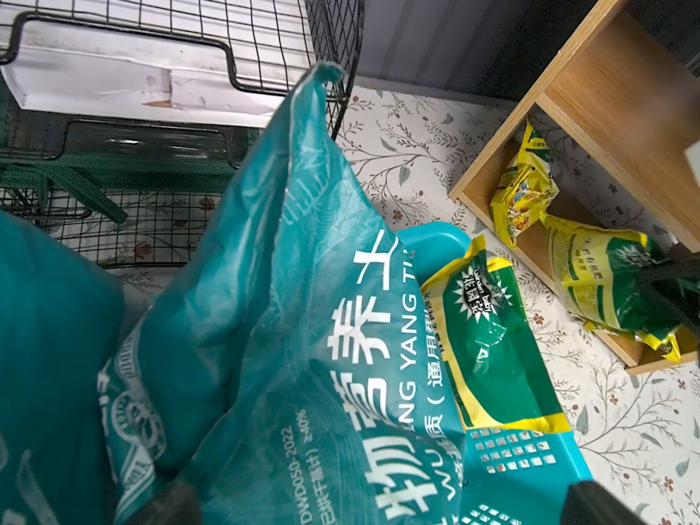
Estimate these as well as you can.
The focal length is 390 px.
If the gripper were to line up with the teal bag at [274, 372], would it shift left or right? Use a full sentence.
To center on the teal bag at [274, 372], the arm must translate left.
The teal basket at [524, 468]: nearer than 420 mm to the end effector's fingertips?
yes
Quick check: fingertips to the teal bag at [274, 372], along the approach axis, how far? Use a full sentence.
The forward offset of the teal bag at [274, 372] from the gripper's fingertips along the tool axis is 58 mm.
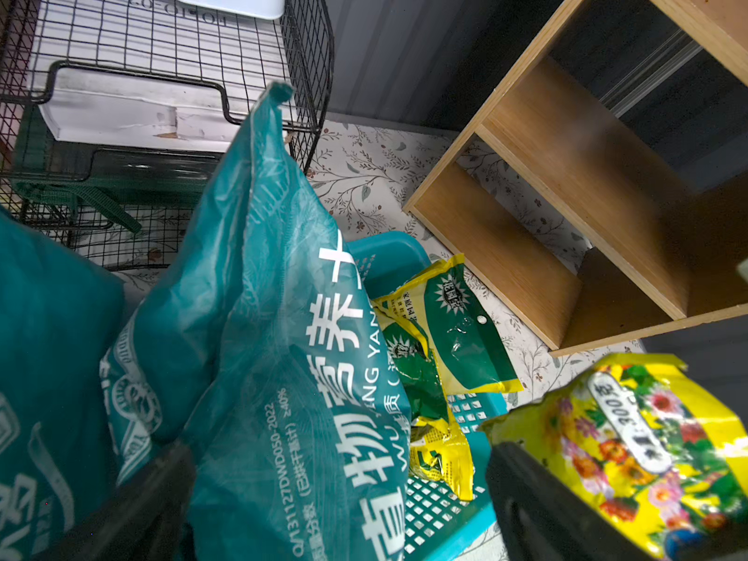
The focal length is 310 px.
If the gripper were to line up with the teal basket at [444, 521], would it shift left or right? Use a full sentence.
To center on the teal basket, the arm must translate right.
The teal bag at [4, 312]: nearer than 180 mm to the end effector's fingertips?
yes
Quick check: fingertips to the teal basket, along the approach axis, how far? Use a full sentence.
The forward offset of the teal basket from the gripper's fingertips along the tool axis is 90 mm.
